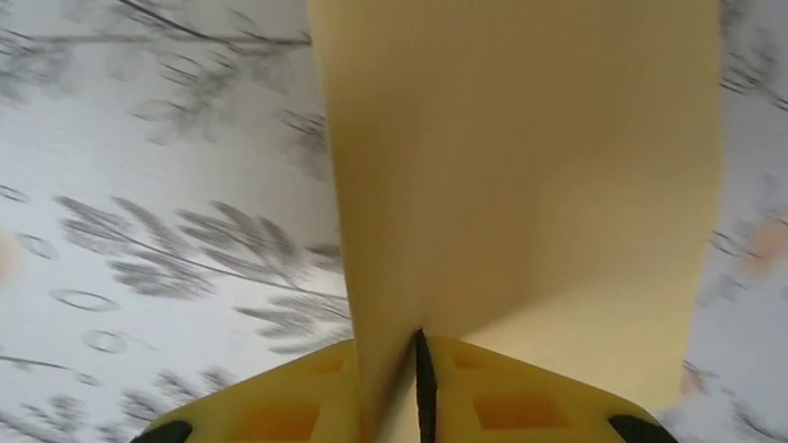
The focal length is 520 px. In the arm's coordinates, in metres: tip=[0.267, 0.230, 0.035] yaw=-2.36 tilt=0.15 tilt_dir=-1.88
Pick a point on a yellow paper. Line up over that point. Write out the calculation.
Yellow paper: pixel (513, 1)
Where the gripper would land: (392, 328)
Gap right in the image ≈ 0.025 m
Gap up in the image ≈ 0.059 m
Image right, in the arm's axes = (cos(yaw), sin(yaw)) = (cos(-2.36), sin(-2.36)) = (-0.710, -0.704)
Image up, in the arm's axes = (-sin(yaw), cos(yaw)) = (0.704, -0.710)
Move = gap right · image right + gap up · image up = 0.025 · (-0.710, -0.704) + 0.059 · (0.704, -0.710) = (0.024, -0.059) m
New position = tip + move = (0.267, 0.230) + (0.024, -0.059) = (0.291, 0.171) m
Length of the move = √(0.024² + (-0.059)²) = 0.064 m
Lined up already (within 0.02 m)? 0.064 ≥ 0.02, so no
